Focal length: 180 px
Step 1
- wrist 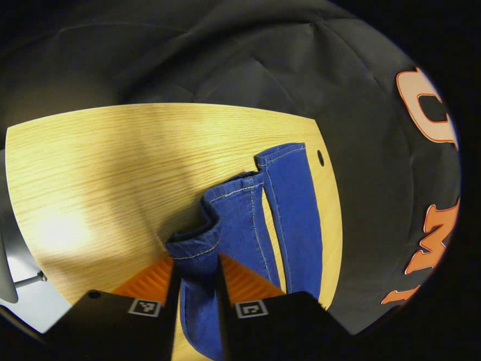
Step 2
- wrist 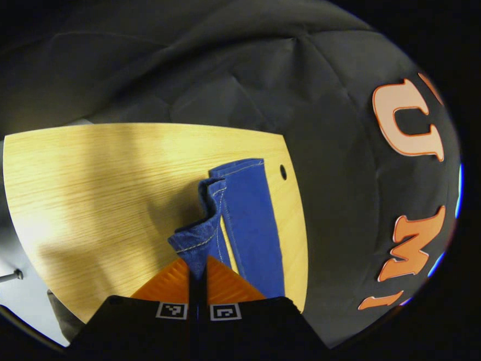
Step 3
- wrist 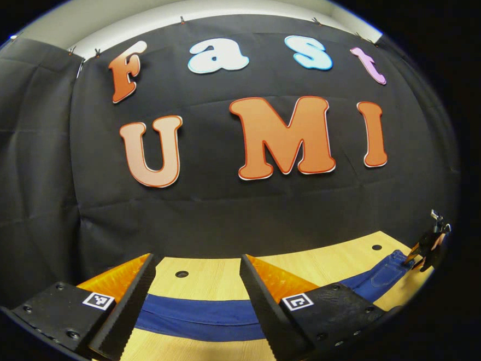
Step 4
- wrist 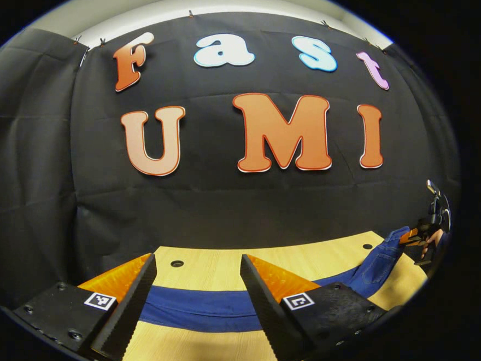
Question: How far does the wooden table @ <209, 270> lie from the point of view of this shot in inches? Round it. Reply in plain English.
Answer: The wooden table @ <209, 270> sits about 22 inches away.

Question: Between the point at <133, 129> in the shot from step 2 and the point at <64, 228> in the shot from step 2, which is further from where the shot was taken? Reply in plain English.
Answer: The point at <133, 129> in the shot from step 2, I'd say.

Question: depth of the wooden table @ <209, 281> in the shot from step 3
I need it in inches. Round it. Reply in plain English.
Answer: Its depth is about 21 inches.

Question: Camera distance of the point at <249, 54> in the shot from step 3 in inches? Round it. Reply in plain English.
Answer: Somewhere near 19 inches.

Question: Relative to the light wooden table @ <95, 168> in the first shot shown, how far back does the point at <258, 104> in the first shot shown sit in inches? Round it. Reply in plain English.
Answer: Close to 24 inches.

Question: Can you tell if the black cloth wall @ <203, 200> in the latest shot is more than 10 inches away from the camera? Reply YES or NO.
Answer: YES.

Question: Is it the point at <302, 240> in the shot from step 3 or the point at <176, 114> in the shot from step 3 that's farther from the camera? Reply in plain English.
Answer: The point at <302, 240> in the shot from step 3, by depth.

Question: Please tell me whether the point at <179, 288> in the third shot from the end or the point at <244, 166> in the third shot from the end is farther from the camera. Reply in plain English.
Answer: The point at <244, 166> in the third shot from the end is more distant.

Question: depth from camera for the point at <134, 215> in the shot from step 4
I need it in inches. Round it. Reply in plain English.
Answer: I'd estimate 25 inches.

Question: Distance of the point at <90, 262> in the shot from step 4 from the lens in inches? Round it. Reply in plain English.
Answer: The point at <90, 262> in the shot from step 4 sits about 21 inches away.

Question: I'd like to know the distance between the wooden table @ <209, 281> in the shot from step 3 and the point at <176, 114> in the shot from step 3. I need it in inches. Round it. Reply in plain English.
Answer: About 28 inches.

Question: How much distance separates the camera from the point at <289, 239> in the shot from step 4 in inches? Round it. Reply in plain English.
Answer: 28 inches or so.

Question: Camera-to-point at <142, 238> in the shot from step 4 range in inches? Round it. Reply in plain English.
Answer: That's 27 inches.

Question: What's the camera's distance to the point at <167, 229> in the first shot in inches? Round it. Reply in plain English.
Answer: 6 inches.

